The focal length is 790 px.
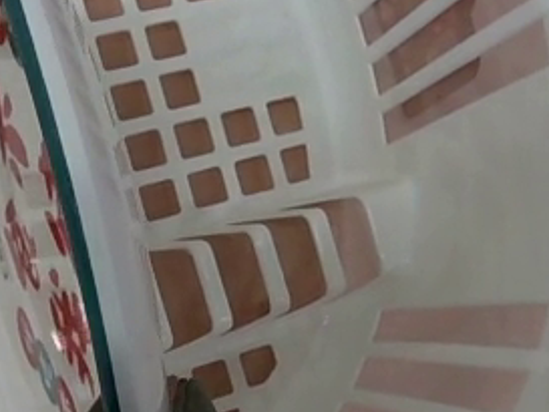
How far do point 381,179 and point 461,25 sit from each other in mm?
72

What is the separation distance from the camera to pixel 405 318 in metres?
0.31

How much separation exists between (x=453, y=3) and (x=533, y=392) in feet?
0.46

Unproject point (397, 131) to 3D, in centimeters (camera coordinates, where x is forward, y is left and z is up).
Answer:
(33.4, -4.9, 2.9)

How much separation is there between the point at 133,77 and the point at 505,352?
18.6 centimetres

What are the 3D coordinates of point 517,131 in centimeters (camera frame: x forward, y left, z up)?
(26.7, -7.7, 2.3)

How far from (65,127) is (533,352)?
6.96 inches

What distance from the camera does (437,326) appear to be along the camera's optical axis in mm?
286

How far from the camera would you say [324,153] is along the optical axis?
35.8 cm

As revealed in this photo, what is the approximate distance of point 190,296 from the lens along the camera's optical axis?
28.7 centimetres

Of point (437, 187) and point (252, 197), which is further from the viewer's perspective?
point (252, 197)

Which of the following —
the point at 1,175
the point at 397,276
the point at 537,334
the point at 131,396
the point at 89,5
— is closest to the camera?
the point at 131,396

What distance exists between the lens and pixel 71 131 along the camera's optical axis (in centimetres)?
10.2

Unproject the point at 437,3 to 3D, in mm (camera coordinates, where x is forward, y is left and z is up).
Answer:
(301, -58, 72)

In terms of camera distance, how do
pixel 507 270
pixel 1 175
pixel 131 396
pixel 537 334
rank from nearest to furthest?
pixel 131 396 → pixel 1 175 → pixel 537 334 → pixel 507 270

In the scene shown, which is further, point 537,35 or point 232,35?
point 232,35

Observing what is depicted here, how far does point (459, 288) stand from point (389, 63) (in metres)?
0.10

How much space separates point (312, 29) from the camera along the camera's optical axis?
14.18 inches

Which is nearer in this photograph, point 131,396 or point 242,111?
point 131,396

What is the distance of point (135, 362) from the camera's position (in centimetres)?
10.1

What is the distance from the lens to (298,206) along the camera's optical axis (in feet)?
1.10

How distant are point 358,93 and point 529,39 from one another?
0.326 ft

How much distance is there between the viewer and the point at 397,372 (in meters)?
0.29
